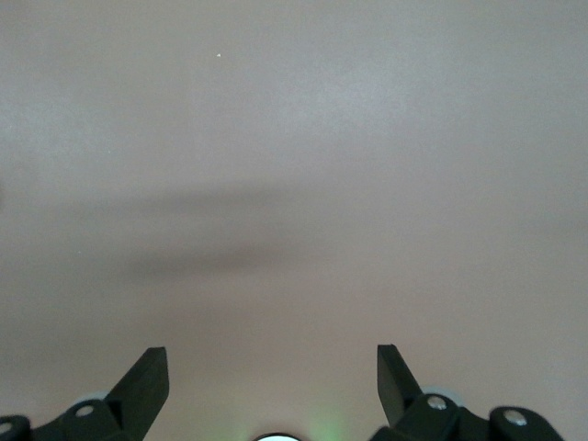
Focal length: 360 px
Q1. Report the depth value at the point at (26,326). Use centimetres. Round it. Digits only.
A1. 64

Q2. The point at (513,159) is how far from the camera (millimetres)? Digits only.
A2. 572

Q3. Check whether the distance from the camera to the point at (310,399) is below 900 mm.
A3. yes

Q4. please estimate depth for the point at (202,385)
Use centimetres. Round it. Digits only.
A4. 67

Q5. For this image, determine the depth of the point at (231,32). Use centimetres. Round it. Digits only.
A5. 53

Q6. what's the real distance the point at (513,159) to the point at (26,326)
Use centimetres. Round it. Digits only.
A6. 89

